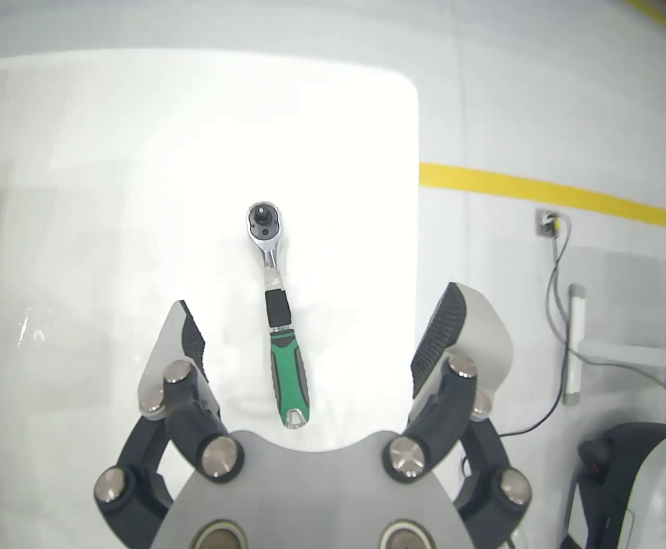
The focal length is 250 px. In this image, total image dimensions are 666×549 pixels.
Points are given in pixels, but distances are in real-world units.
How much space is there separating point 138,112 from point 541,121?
1.502m

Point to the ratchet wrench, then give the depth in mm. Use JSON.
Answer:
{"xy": [281, 323], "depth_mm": 214}

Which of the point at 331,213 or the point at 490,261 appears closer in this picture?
the point at 331,213

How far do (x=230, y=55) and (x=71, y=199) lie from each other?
0.675 ft

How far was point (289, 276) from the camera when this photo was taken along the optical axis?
23.6 cm

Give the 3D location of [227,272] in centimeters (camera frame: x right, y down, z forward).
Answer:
(-9.0, -0.3, 23.1)

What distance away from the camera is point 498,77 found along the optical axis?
101.2 centimetres

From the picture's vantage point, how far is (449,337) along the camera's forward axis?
86mm

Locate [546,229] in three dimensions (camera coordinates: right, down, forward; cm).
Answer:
(89.7, -19.4, 96.2)

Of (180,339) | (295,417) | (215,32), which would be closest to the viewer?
(180,339)

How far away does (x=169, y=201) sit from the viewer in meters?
0.227

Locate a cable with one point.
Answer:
(555, 257)

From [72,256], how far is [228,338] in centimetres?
16.0

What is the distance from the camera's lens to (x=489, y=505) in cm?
6.1

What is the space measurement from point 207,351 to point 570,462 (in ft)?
4.638

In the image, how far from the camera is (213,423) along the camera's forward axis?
6.9cm

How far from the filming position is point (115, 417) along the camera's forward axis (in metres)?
0.218

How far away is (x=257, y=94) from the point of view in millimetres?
237

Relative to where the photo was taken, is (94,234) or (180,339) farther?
(94,234)
